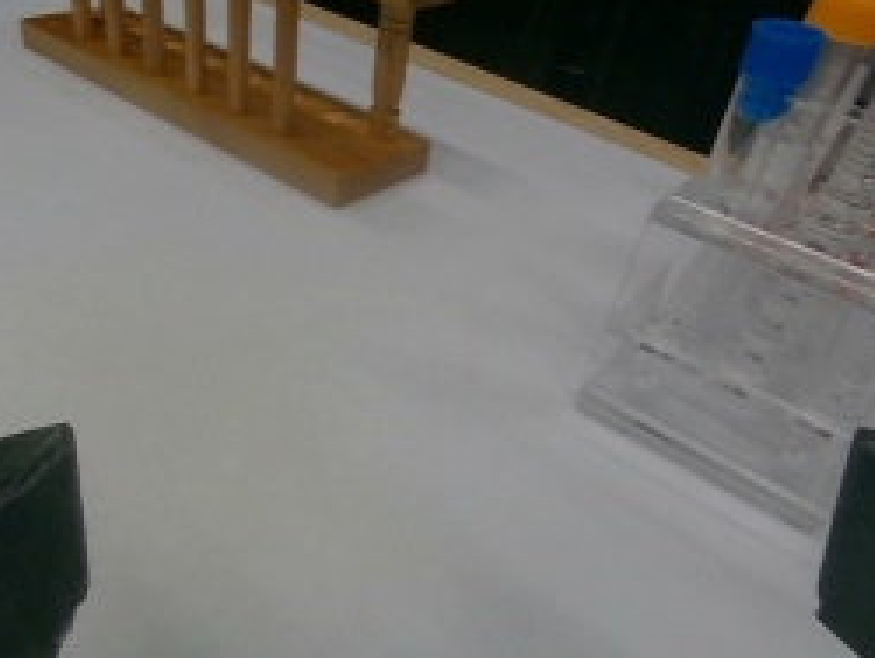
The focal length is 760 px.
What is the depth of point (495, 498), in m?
0.21
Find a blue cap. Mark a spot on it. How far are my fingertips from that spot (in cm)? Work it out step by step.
Where the fingertips would meet: pixel (433, 456), depth ≈ 11.2 cm
Blue cap: pixel (785, 47), depth ≈ 17.3 cm
Forward = object depth − fingertip depth = 17.3 − 11.2 = 6.1 cm
Right of the fingertips ≈ 8.6 cm
Down from the fingertips ≈ -9.0 cm
Distance = √(forward² + right² + down²) = √(6.1² + 8.6² + (-9.0)²) = 13.9 cm
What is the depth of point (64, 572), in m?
0.08
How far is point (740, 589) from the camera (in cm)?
20.0
